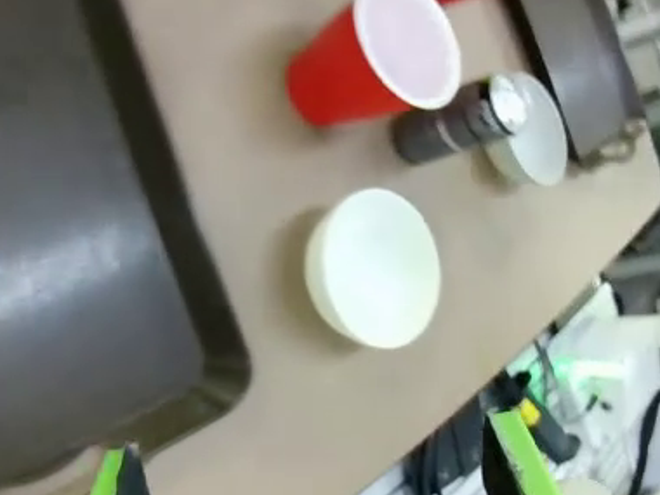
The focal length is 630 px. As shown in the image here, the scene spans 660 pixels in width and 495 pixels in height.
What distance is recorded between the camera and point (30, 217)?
34.2 centimetres

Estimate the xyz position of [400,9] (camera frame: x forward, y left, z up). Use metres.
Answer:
(0.428, -0.053, 0.169)

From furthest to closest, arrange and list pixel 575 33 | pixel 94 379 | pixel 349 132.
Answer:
pixel 575 33 → pixel 349 132 → pixel 94 379

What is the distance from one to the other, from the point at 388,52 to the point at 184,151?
0.156m

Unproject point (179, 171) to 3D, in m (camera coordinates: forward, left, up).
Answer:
(0.381, 0.093, 0.047)

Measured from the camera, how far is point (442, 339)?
0.560 meters

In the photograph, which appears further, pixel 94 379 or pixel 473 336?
pixel 473 336

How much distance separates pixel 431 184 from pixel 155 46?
0.286 metres

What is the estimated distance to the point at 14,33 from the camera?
1.129 ft

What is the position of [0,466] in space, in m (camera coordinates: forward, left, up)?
(0.313, 0.185, -0.129)

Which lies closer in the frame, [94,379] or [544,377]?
[94,379]

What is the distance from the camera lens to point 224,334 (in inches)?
15.56

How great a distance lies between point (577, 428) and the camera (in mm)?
937

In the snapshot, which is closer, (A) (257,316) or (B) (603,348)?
(A) (257,316)

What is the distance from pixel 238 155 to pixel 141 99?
0.096m

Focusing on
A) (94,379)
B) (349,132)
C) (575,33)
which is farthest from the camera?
(575,33)

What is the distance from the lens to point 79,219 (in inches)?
14.25

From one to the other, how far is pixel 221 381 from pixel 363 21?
0.838 feet

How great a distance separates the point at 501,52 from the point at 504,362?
1.143 feet

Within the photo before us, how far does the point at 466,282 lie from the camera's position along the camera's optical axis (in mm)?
594

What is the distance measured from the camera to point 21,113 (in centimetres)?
34.5

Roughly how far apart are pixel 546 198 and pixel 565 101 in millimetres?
142

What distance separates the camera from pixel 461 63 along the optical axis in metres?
0.635
